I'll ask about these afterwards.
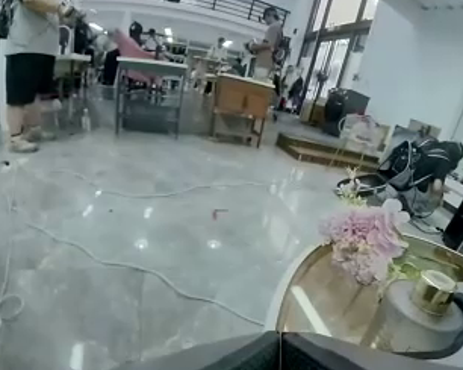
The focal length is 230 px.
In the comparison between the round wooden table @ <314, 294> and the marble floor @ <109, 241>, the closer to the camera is the round wooden table.
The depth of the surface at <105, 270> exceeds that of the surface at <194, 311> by ten centimetres.
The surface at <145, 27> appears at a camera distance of five hundred eighty centimetres.
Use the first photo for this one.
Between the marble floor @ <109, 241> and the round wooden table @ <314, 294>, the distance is eighty-seven centimetres.
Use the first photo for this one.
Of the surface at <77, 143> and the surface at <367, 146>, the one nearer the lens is the surface at <77, 143>.
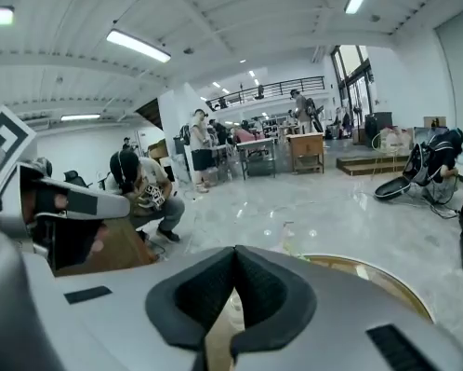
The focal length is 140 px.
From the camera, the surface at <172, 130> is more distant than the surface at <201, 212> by one hundred seventy centimetres.
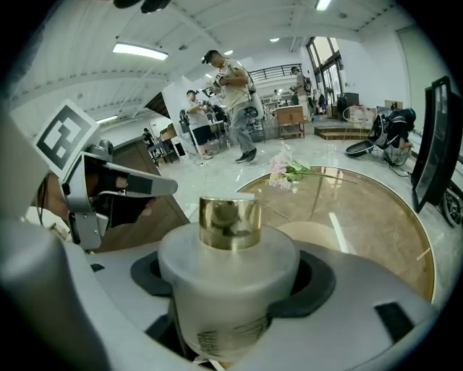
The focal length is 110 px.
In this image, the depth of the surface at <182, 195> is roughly one hundred forty centimetres.
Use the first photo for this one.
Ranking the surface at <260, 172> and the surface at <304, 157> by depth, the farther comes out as the surface at <304, 157>.
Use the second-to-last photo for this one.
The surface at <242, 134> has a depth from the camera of three hundred twenty-five centimetres.
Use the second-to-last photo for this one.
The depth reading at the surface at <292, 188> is one hundred ninety-nine centimetres.
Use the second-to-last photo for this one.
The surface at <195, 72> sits two hundred sixty-nine centimetres from the camera.
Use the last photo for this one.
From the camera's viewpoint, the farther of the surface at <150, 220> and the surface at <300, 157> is the surface at <300, 157>.
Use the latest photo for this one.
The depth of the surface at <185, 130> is three hundred thirty-four centimetres.
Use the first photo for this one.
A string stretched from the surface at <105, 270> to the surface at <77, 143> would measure one hundred seventy centimetres.
